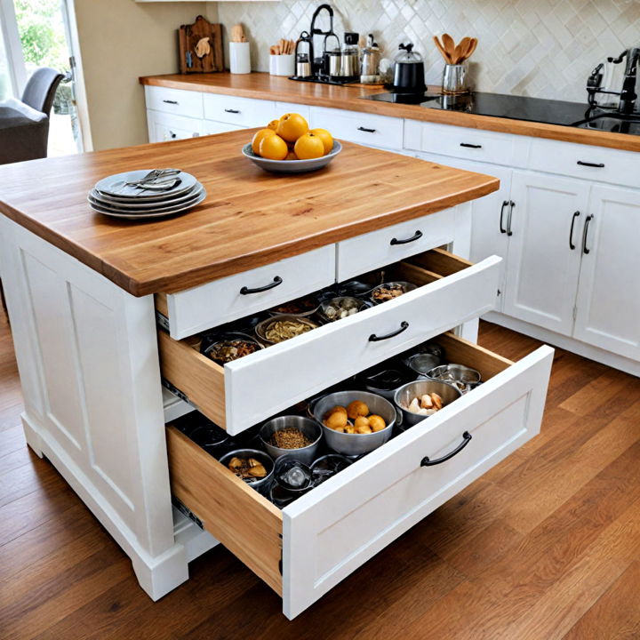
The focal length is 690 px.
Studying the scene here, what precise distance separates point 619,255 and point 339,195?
1.32 meters

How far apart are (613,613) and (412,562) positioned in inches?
18.7

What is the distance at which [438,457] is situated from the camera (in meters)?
1.47

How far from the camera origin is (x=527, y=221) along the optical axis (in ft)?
9.03

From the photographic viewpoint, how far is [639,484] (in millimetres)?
2035

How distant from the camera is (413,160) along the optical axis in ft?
6.81

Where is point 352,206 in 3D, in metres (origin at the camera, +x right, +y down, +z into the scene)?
(0.08, -0.27, 1.63)

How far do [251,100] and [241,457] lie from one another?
8.79ft

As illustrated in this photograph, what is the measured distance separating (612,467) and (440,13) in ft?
7.95

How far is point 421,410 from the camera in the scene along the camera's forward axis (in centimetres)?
167

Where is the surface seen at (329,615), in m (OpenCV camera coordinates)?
(0.02, 0.68, 1.59)

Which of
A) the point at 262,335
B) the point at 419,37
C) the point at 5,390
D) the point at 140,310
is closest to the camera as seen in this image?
the point at 140,310

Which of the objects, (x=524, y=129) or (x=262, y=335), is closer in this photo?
(x=262, y=335)

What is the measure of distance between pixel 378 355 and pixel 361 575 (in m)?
0.57

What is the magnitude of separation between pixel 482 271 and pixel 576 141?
1.06 metres

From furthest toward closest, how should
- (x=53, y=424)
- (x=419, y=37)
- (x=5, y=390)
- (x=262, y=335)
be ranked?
1. (x=419, y=37)
2. (x=5, y=390)
3. (x=53, y=424)
4. (x=262, y=335)

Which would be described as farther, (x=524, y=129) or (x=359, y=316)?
(x=524, y=129)

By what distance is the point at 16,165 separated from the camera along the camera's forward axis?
6.44 ft

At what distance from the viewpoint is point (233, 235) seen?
145 cm

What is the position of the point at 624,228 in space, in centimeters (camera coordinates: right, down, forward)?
(109, -33, 247)

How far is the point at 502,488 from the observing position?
2.01 meters

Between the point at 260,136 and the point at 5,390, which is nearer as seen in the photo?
the point at 260,136

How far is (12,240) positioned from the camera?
1.78 metres
